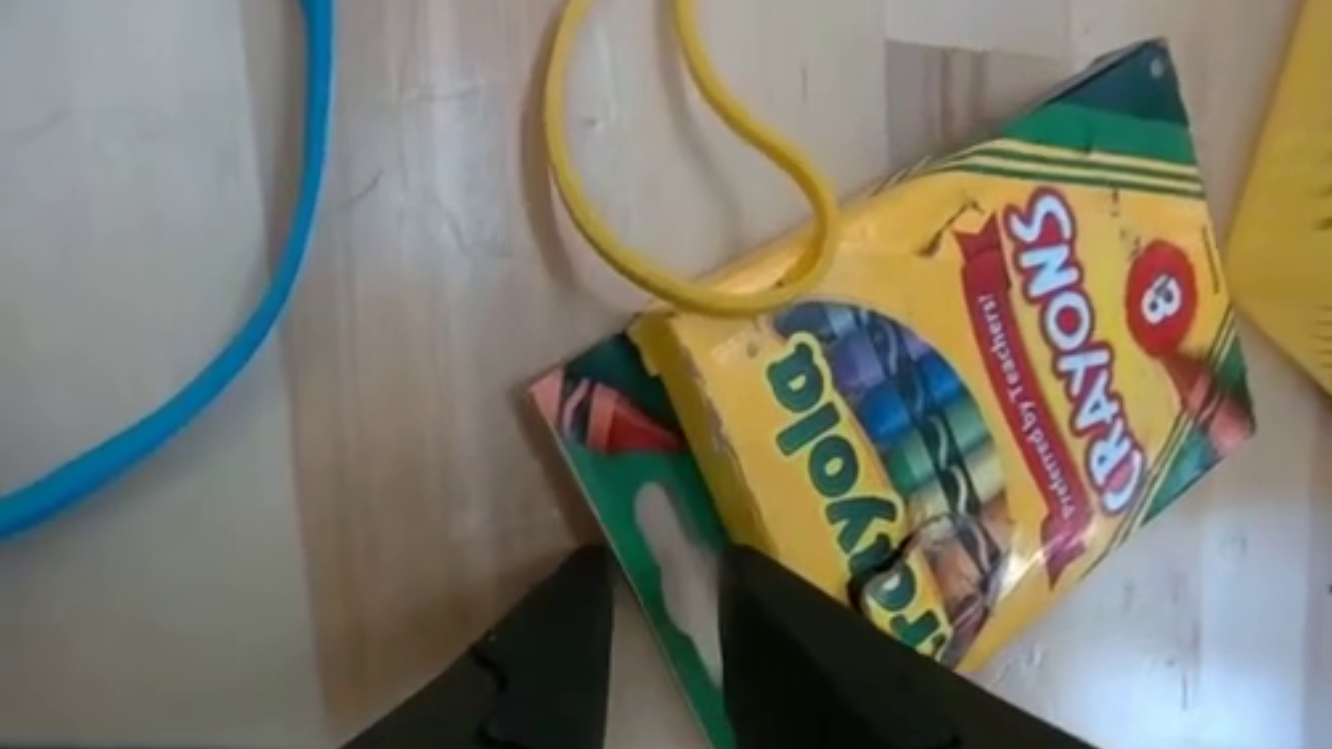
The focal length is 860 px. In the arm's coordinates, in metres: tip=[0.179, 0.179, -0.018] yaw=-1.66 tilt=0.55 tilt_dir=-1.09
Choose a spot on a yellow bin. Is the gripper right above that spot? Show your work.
Yellow bin: at (1330, 231)
Going straight down, the gripper lands at: (664, 577)
Error right in the picture: about 0.128 m
Error up in the picture: about 0.051 m
Picture right, in the arm's axes = (cos(yaw), sin(yaw)) = (cos(-1.66), sin(-1.66)) = (-0.089, -0.996)
Picture up, in the arm's axes = (-sin(yaw), cos(yaw)) = (0.996, -0.089)
Move = error right * picture right + error up * picture up = 0.128 * (-0.089, -0.996) + 0.051 * (0.996, -0.089) = (0.039, -0.132) m
Target = tip + move = (0.179, 0.179) + (0.039, -0.132) = (0.218, 0.047) m
Length of the move = sqrt(0.039^2 + (-0.132)^2) = 0.138 m
Lined up (within 0.02 m)? 0.138 >= 0.02, so no
